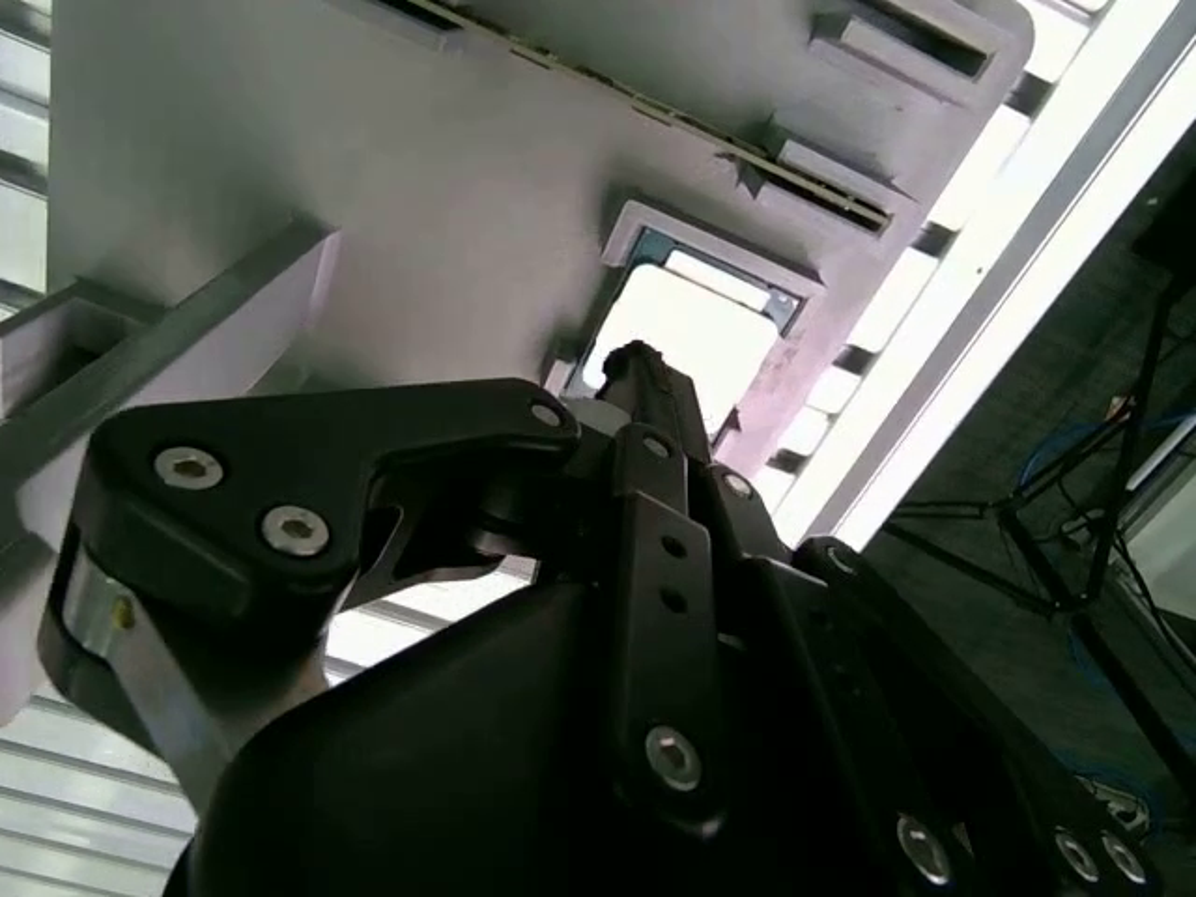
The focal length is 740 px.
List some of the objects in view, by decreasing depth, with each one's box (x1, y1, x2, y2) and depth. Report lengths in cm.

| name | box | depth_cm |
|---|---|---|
| black metal stand | [884, 277, 1196, 809] | 99.0 |
| white square module | [583, 263, 777, 432] | 19.7 |
| black metal stand | [41, 344, 1162, 897] | 7.2 |

